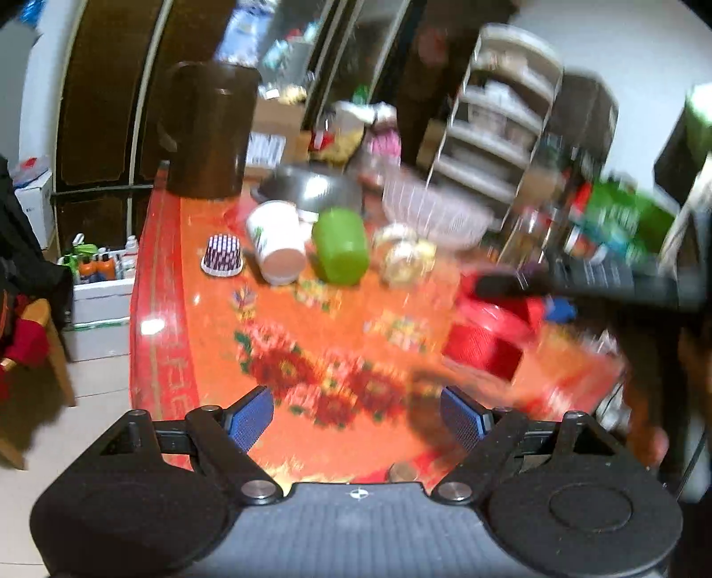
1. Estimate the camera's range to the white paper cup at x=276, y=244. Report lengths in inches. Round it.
13 inches.
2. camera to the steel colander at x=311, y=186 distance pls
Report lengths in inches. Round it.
22 inches.
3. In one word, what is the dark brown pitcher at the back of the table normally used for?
Pouring
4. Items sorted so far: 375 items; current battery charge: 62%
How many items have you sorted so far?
375 items
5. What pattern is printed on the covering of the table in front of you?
A floral pattern
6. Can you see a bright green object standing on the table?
Yes, there is a bright green object on the table.
